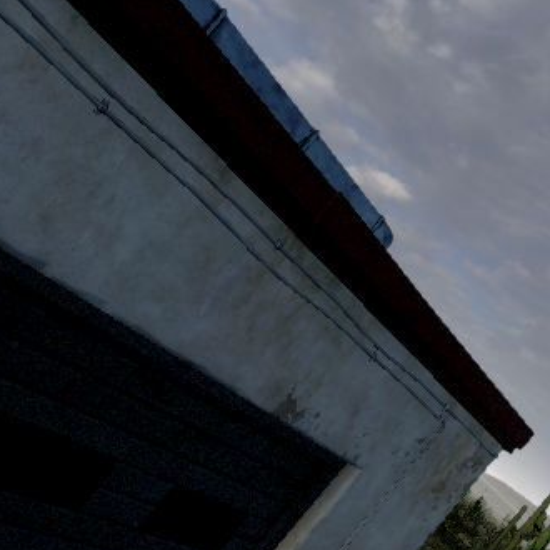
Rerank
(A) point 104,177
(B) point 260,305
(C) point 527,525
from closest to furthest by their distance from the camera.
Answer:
(A) point 104,177 → (B) point 260,305 → (C) point 527,525

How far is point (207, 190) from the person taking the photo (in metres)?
2.25

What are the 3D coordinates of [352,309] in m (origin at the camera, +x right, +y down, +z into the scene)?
(0.42, 0.19, 2.91)

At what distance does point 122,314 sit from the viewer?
7.42ft

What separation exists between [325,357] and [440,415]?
1303mm

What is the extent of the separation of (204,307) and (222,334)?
0.60ft

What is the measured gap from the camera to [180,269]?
232cm

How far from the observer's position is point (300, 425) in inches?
120

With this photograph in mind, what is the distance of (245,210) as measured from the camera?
2346mm

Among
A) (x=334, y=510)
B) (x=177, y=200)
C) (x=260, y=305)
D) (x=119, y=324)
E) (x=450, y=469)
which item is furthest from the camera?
(x=450, y=469)

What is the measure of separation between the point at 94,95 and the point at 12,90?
25 centimetres

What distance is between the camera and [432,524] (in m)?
4.26

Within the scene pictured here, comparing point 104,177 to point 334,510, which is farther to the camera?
point 334,510

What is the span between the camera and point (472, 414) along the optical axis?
3.82 m

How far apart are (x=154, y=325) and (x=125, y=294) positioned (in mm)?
207

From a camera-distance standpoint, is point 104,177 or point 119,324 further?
point 119,324

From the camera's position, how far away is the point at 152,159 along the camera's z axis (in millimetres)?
2089

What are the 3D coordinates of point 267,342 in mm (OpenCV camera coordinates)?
(-38, 348, 2703)

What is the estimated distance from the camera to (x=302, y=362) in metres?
2.87

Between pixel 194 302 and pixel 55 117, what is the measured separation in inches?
36.8

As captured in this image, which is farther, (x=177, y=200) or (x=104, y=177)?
(x=177, y=200)

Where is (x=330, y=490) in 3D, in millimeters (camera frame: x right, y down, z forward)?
(379, 1470, 3541)

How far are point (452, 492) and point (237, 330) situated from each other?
276 centimetres
